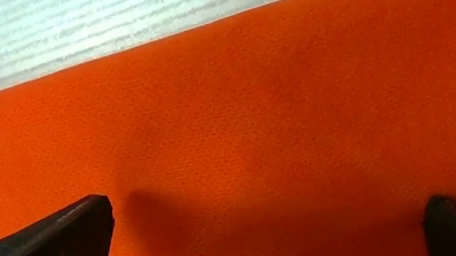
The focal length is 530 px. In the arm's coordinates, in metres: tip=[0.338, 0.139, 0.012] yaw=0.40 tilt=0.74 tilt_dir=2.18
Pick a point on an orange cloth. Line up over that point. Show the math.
Orange cloth: at (268, 149)
Spot straight below the gripper: (265, 208)
Gap right in the image ≈ 0.002 m
Gap up in the image ≈ 0.018 m
Image right, in the arm's axes = (cos(yaw), sin(yaw)) = (cos(0.40), sin(0.40)) = (0.921, 0.389)
Image up, in the arm's axes = (-sin(yaw), cos(yaw)) = (-0.389, 0.921)
Move = gap right × image right + gap up × image up = 0.002 × (0.921, 0.389) + 0.018 × (-0.389, 0.921) = (-0.005, 0.017) m
Target = tip + move = (0.338, 0.139) + (-0.005, 0.017) = (0.333, 0.156) m
Length of the move = √((-0.005)² + 0.017²) = 0.018 m
Lined up to begin with (within 0.02 m)? 0.018 < 0.02, so yes
